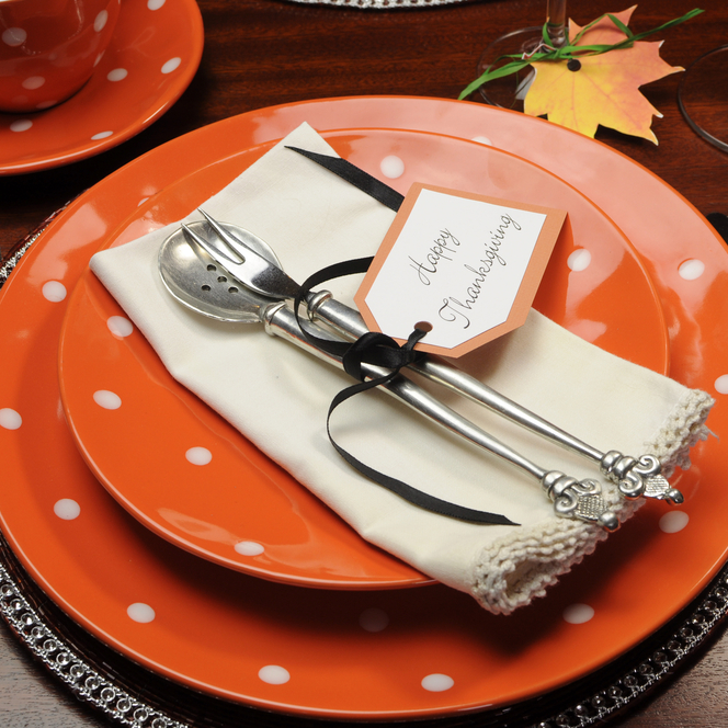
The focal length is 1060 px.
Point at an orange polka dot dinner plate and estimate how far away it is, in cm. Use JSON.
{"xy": [222, 458], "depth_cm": 35.0}
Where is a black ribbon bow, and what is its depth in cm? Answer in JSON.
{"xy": [375, 351], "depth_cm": 34.9}
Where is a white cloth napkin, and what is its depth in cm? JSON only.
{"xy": [380, 423], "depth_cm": 35.0}
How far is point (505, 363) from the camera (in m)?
0.359
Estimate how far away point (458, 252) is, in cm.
37.6
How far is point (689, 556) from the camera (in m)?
0.327
